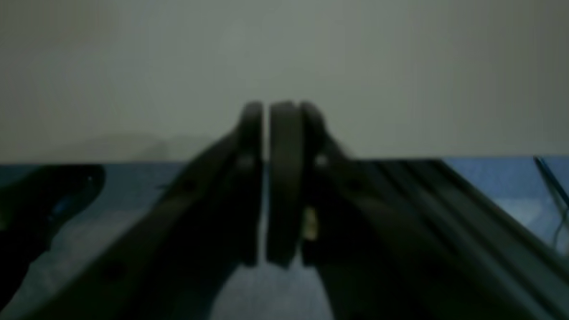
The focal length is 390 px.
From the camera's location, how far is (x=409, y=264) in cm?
6.6

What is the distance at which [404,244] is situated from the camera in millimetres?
70

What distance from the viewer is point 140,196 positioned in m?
0.974

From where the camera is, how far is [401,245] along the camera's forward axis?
2.76 inches

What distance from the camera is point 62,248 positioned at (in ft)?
3.294

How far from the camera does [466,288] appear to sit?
6.2 cm

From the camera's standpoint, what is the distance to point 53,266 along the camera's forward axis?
1.021 meters
